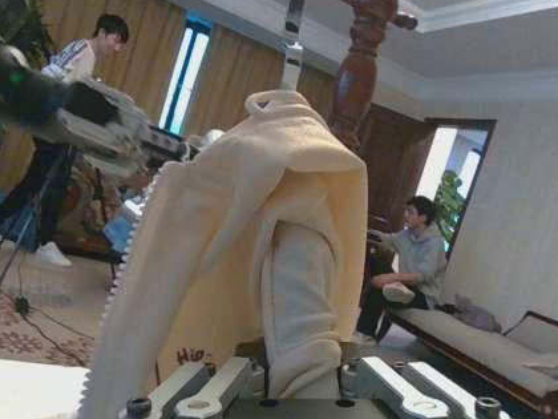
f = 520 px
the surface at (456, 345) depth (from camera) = 3.5m
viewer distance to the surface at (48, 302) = 2.7m
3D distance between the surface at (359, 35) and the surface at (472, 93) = 4.4m
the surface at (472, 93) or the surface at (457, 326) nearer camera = the surface at (457, 326)
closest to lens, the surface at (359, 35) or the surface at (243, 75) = the surface at (359, 35)
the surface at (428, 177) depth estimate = 5.4m
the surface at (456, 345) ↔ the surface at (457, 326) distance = 0.2m
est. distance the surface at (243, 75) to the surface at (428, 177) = 2.2m
